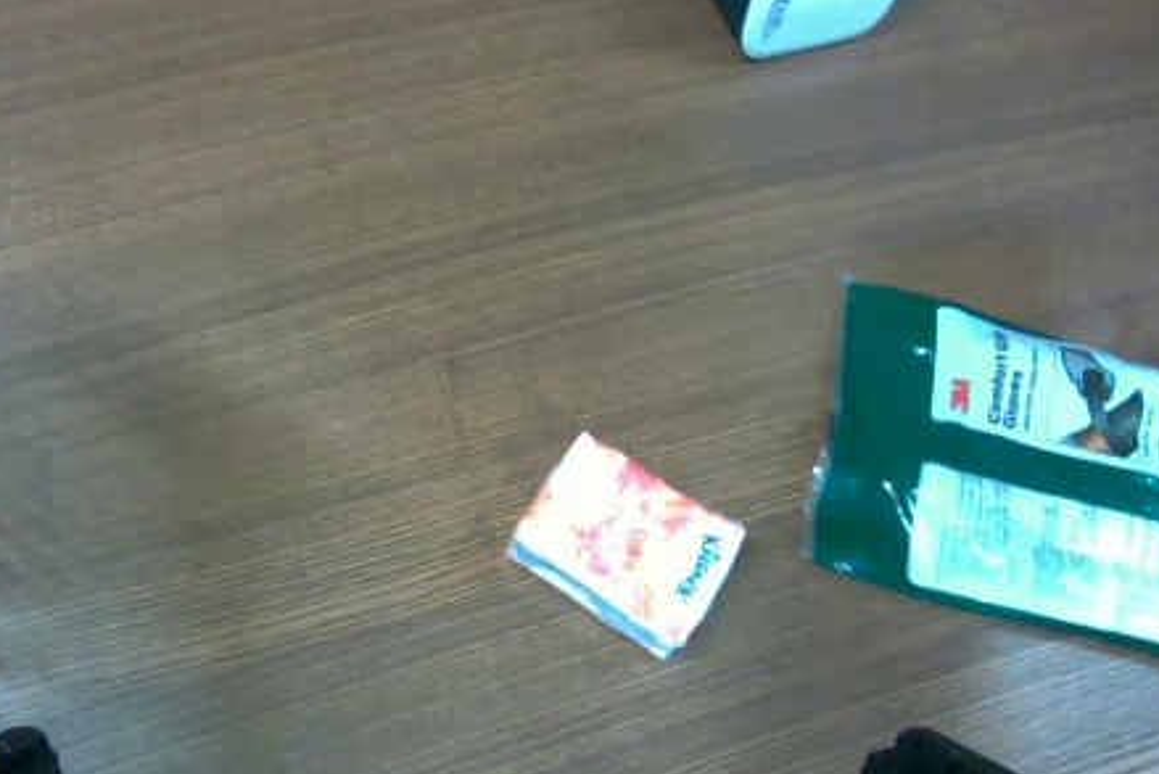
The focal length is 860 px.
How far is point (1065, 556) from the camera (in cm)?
34.1
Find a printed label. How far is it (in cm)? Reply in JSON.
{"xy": [1030, 550], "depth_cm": 34.6}
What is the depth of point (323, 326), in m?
0.368
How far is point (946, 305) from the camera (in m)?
0.393
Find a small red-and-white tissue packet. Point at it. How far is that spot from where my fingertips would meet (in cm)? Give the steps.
Where the fingertips would meet: at (469, 773), depth ≈ 9.5 cm
Small red-and-white tissue packet: at (619, 537), depth ≈ 31.6 cm
Ahead = object depth − fingertip depth = 31.6 − 9.5 = 22.1 cm
Right of the fingertips ≈ 5.3 cm
Down from the fingertips ≈ -0.9 cm
Straight-line distance = √(ahead² + right² + down²) = √(22.1² + 5.3² + (-0.9)²) = 22.7 cm
